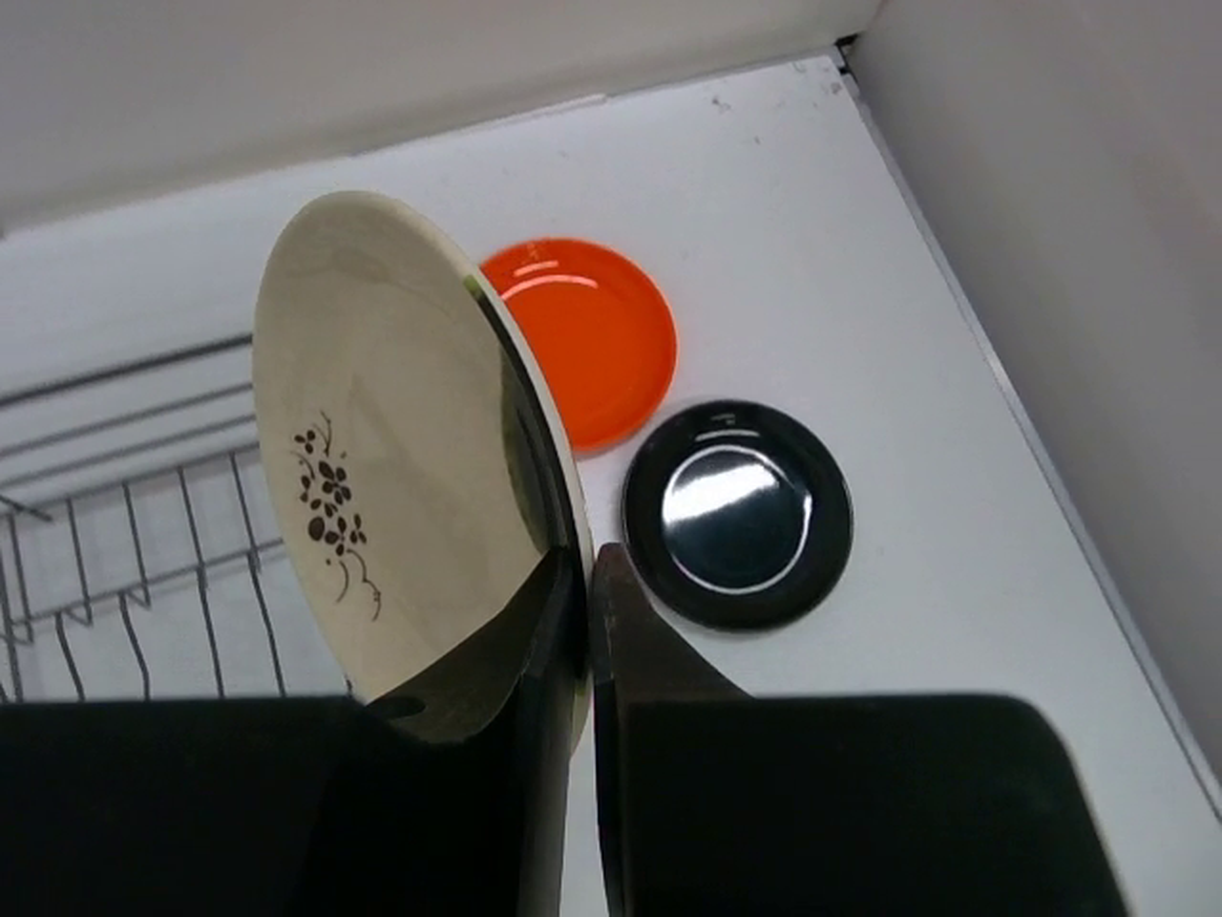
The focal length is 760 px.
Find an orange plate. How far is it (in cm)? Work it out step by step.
Pixel: (592, 316)
Endpoints: (550, 239), (643, 424)
Apparent size = sqrt((643 - 550)^2 + (424 - 239)^2) = 207 px
True size: about 14.4 cm
Depth = focal length * true size / apparent size = 760 * 14.4 / 207 = 52.9 cm
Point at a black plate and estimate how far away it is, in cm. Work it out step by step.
Pixel: (736, 497)
Endpoints: (737, 402), (737, 629)
Apparent size = 629 - 402 = 227 px
True size: about 14.7 cm
Depth = focal length * true size / apparent size = 760 * 14.7 / 227 = 49.2 cm
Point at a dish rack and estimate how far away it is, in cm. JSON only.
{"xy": [149, 583], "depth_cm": 43.2}
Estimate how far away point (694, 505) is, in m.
0.488
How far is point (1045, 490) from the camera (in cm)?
53.2
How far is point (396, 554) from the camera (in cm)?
19.2
